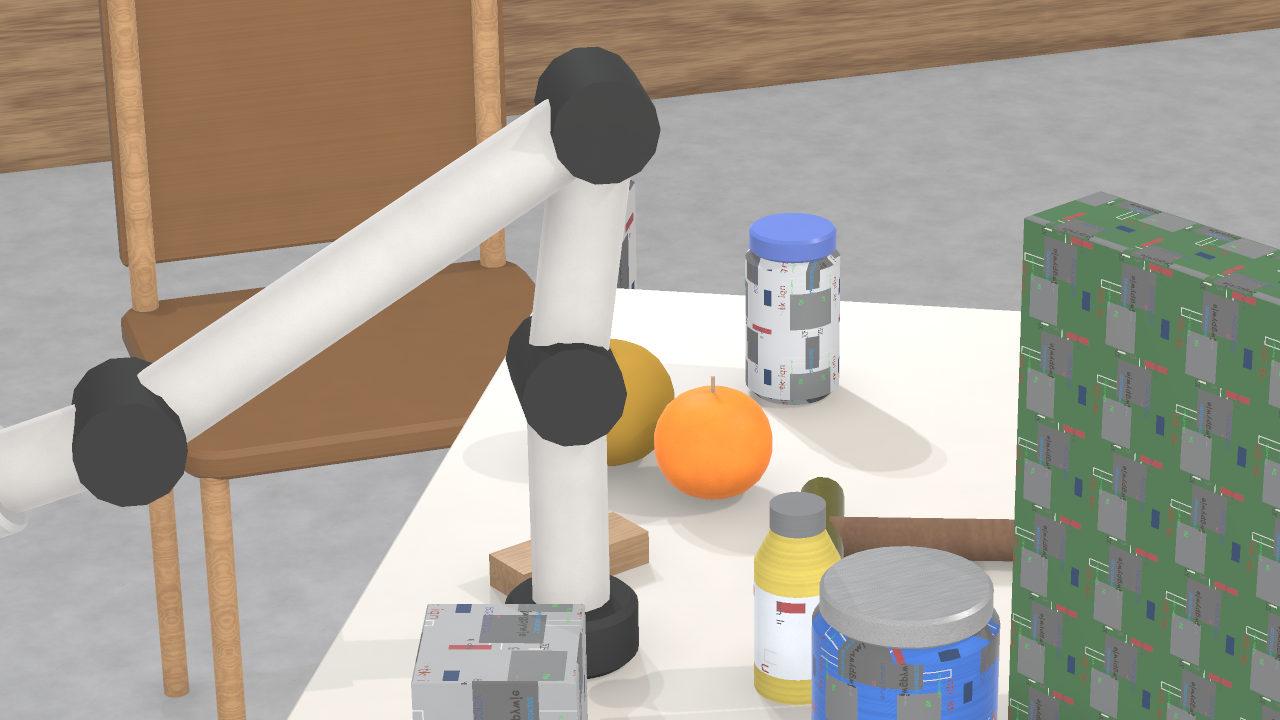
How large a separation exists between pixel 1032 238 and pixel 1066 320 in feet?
0.143

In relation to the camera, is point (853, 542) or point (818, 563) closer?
point (818, 563)

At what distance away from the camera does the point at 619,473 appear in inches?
78.26

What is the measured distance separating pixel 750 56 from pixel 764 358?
137.03 inches

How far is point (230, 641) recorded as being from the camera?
3.116 m

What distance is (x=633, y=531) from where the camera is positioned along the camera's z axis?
1.864 meters

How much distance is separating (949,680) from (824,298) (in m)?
0.595

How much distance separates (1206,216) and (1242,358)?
3.472 meters

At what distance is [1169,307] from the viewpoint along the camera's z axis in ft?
4.991

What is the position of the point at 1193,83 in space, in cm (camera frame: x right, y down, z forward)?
(95.2, -47.6, 551.7)

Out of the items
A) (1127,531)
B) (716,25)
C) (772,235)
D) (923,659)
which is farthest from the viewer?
(716,25)

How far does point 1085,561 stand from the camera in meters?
1.611

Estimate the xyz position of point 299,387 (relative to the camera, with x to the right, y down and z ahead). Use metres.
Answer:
(-0.338, 0.027, 3.179)

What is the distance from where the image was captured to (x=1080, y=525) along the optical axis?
5.273 feet

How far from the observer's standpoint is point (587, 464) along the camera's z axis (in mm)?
1707

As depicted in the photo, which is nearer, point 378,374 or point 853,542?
point 853,542

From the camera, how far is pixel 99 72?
203.52 inches
